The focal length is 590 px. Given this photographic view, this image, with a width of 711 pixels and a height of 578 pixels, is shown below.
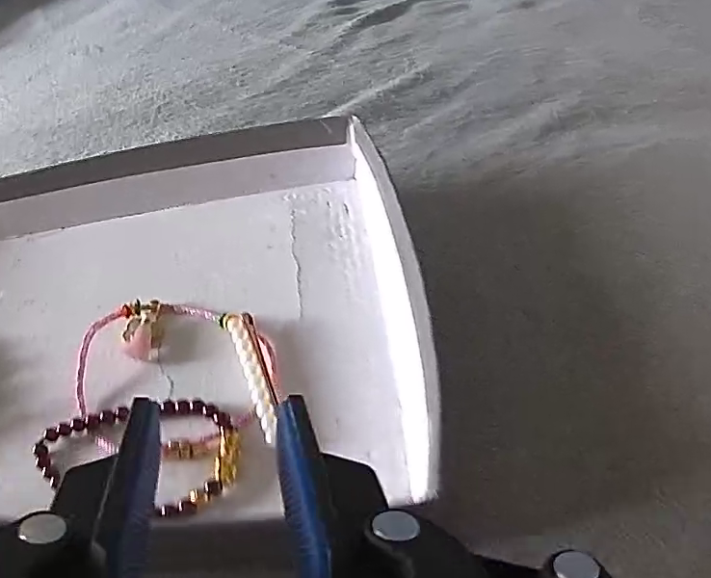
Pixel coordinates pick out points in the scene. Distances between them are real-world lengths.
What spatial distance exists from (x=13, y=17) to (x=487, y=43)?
0.630m

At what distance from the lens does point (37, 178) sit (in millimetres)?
268

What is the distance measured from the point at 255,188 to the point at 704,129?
0.926ft

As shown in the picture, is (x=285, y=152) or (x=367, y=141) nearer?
(x=367, y=141)

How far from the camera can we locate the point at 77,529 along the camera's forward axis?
74 millimetres

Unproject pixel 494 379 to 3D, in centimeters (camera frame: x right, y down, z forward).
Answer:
(5.0, 3.1, 20.5)

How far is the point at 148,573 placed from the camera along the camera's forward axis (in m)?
0.156

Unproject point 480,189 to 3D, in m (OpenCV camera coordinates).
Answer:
(0.063, -0.048, 0.290)

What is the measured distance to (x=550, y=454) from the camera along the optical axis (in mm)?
181

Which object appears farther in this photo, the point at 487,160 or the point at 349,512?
the point at 487,160

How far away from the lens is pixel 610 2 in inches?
19.63

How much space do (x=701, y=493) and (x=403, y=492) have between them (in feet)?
0.335

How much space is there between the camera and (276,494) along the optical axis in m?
0.174

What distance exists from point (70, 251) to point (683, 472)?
284mm

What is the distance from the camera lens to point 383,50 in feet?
1.384

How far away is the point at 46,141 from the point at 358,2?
1.034 ft

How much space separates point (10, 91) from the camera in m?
0.453

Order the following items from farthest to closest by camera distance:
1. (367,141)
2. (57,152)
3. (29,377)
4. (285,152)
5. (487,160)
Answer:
(57,152)
(487,160)
(285,152)
(367,141)
(29,377)

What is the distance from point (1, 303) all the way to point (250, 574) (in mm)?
184

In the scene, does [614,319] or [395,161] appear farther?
[395,161]

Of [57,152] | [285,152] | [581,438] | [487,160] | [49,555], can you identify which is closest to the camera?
[49,555]

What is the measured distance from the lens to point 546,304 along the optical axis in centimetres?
22.9

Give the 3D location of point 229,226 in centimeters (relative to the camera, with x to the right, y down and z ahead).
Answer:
(-5.9, -2.9, 27.3)
